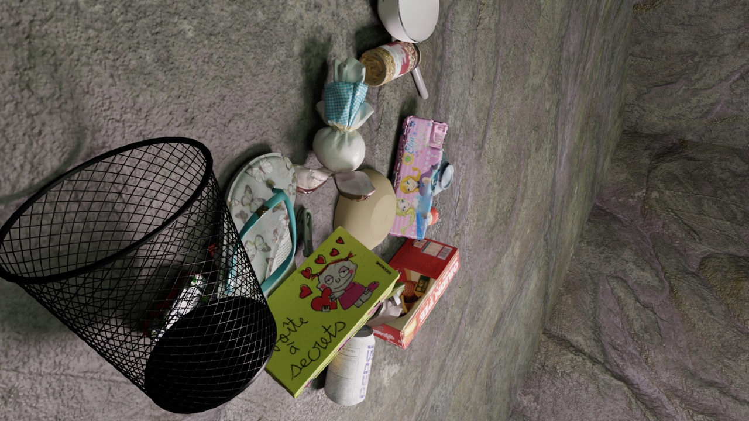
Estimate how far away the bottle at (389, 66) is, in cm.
86.0
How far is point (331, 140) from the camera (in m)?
0.729
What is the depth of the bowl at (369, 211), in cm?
93.8
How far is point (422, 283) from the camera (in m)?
1.042
